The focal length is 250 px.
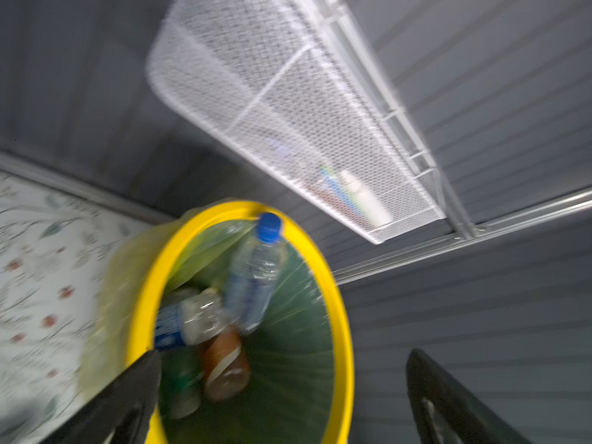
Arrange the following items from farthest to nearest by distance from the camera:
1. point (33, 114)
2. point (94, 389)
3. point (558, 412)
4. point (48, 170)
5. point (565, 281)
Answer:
point (565, 281) > point (558, 412) > point (48, 170) > point (33, 114) > point (94, 389)

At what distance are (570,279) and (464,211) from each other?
238mm

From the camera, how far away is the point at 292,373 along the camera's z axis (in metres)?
0.347

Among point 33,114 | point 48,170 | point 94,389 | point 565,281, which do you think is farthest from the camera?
point 565,281

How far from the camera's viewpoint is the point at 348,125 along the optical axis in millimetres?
236

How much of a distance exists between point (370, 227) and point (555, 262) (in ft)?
1.669

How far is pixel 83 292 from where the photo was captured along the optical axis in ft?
1.226

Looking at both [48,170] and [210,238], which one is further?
[48,170]

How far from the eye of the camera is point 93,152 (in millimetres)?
392

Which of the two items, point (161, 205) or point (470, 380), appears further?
point (470, 380)

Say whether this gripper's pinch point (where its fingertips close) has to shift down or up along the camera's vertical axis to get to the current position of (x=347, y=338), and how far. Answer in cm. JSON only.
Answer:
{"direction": "down", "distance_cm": 9.7}

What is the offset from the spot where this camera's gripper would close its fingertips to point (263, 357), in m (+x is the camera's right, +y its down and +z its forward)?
(-0.045, 0.145, 0.289)

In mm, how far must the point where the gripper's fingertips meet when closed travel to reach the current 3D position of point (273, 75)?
189

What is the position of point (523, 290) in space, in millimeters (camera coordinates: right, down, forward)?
(527, 149, 610)

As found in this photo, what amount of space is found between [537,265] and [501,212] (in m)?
0.132

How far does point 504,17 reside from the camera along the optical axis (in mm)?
282

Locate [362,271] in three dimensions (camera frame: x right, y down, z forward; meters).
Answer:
(0.227, 0.160, 0.873)

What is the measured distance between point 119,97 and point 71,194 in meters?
0.210

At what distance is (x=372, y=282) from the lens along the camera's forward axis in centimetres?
84.7

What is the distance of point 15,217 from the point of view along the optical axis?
1.123ft

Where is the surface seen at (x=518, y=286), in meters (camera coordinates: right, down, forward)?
(0.522, 0.142, 0.618)

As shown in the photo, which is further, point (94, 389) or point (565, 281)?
point (565, 281)

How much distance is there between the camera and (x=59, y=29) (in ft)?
0.825

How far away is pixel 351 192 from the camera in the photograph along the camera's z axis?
32.4cm

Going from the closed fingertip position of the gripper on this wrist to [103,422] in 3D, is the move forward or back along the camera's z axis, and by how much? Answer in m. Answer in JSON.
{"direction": "back", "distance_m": 0.031}

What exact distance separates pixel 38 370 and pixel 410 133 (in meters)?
0.600

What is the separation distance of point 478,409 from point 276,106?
0.208 m
